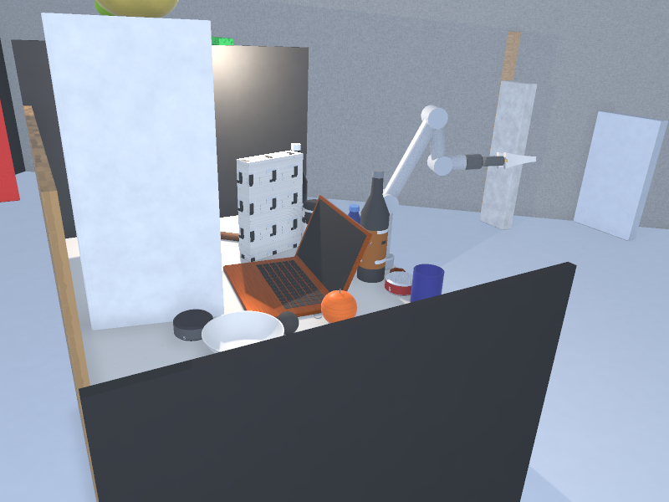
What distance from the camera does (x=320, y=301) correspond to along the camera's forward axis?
1.286m

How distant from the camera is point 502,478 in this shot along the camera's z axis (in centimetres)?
117.2

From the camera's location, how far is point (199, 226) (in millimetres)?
1129

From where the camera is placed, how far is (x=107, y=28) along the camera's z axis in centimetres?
94.0

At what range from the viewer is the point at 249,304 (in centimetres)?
126.0

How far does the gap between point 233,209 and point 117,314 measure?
782 mm

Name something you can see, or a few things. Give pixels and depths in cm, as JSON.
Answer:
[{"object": "can", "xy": [399, 283], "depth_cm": 134.6}, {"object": "ball", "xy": [288, 321], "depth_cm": 113.6}, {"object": "laptop", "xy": [308, 269], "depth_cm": 144.3}]

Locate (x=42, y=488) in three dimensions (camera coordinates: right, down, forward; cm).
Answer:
(-85.9, 69.7, 154.2)

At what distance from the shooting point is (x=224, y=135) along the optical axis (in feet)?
5.763

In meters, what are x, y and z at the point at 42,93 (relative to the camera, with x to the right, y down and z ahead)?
(-0.810, -0.437, 1.455)

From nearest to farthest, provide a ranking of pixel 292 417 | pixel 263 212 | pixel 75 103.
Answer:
pixel 292 417 → pixel 75 103 → pixel 263 212

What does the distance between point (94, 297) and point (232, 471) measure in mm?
559

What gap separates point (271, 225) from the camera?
1.526 metres

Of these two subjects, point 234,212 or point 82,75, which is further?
point 234,212

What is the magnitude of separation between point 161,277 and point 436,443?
666 millimetres

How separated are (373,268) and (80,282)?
2.499 ft

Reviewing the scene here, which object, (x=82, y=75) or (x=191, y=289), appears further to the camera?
(x=191, y=289)

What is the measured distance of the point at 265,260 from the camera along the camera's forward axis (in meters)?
1.499
